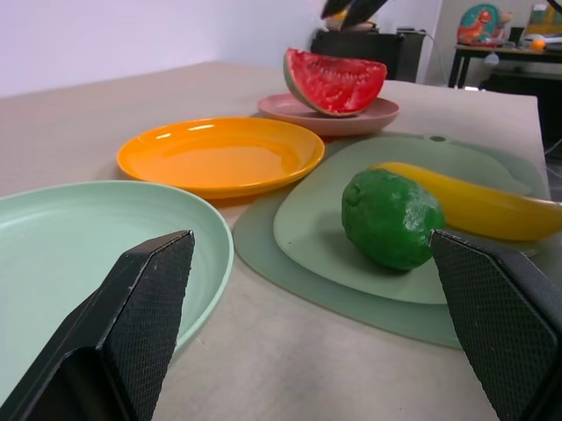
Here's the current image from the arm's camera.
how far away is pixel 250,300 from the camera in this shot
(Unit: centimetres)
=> about 18.7 centimetres
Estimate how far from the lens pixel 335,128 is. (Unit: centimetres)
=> about 39.0 centimetres
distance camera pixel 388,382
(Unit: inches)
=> about 5.7 inches
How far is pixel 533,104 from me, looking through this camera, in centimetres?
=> about 59.4 centimetres
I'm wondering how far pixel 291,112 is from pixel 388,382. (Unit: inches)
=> about 15.8 inches
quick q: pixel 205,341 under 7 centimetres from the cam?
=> no
